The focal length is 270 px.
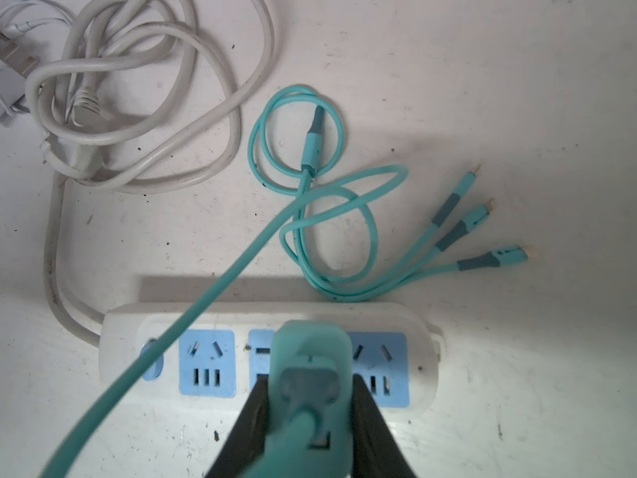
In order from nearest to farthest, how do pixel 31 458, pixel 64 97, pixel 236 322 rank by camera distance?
1. pixel 236 322
2. pixel 64 97
3. pixel 31 458

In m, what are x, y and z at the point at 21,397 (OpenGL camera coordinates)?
(-0.226, -0.113, -0.197)

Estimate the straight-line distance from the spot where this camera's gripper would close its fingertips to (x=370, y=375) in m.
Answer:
0.052

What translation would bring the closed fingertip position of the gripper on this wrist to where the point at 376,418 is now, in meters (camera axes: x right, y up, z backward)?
(0.019, 0.006, 0.024)

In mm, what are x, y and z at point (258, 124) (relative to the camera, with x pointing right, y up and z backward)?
(-40, 71, -174)

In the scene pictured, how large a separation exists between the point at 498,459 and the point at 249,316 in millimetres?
156

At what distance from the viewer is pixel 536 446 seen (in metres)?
0.151

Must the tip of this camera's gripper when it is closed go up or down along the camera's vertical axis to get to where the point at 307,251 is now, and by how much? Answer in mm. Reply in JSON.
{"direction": "up", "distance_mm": 42}

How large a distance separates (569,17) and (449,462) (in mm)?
245

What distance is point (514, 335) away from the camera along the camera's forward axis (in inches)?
6.05

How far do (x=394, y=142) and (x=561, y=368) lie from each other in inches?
5.85

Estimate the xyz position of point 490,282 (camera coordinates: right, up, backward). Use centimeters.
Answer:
(9.7, -2.3, -15.6)

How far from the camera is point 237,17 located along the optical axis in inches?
7.13

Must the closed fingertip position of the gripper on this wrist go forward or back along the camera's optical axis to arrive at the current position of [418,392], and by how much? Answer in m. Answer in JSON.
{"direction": "forward", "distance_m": 0.038}

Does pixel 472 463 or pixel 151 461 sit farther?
pixel 151 461

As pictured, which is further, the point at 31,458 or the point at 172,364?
the point at 31,458

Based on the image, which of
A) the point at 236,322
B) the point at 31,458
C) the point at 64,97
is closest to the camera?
the point at 236,322

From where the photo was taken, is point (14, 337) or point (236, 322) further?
point (14, 337)

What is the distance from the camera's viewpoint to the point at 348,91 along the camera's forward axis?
0.169 metres

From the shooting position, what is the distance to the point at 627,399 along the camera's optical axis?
14.6cm

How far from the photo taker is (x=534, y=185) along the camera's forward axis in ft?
0.505

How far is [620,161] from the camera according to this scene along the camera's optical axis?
0.149 metres

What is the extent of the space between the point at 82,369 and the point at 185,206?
13.7cm

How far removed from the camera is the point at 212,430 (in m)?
0.176

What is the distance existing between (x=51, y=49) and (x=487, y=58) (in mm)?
315

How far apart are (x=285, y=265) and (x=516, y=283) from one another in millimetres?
133

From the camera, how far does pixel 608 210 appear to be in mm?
149
